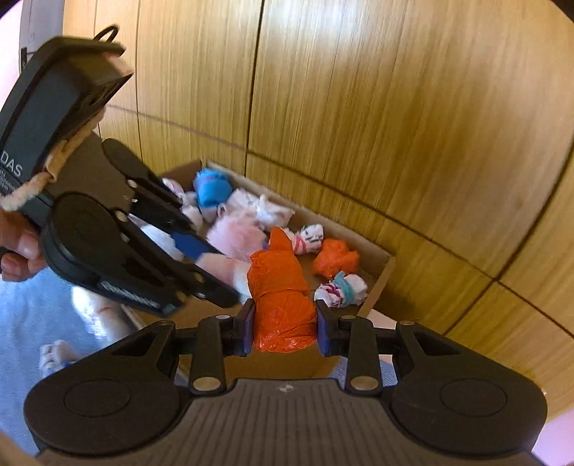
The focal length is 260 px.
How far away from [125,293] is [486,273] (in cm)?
30.3

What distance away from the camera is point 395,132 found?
8.40 inches

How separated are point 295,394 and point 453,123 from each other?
23.1 centimetres

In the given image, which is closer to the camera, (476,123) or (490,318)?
(476,123)

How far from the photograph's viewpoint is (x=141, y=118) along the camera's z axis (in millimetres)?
438

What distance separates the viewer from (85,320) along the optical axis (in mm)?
165

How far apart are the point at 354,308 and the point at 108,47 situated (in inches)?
10.40

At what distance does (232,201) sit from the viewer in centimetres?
31.3

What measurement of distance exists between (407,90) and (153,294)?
0.24 metres

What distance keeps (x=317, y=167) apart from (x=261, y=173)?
8.4 cm

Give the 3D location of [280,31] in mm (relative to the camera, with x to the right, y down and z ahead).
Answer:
(-7, -222, 215)

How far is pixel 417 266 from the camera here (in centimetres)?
26.6

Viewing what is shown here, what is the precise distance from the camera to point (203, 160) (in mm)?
383

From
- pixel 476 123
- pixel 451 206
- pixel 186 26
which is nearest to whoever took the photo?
pixel 476 123

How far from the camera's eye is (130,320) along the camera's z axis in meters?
0.18

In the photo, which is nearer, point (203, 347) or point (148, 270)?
point (203, 347)

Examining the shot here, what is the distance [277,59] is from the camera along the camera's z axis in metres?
0.24

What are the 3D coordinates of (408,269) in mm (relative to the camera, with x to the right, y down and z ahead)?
(136, 31, 275)

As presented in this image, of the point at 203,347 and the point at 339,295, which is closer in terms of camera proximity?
the point at 203,347

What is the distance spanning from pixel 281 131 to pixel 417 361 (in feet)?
0.91

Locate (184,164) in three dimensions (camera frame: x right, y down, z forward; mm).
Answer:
(-147, -112, 350)

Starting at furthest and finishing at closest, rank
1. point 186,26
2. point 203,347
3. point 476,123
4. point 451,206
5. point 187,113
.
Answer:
1. point 187,113
2. point 186,26
3. point 451,206
4. point 476,123
5. point 203,347

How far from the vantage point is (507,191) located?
17.2cm
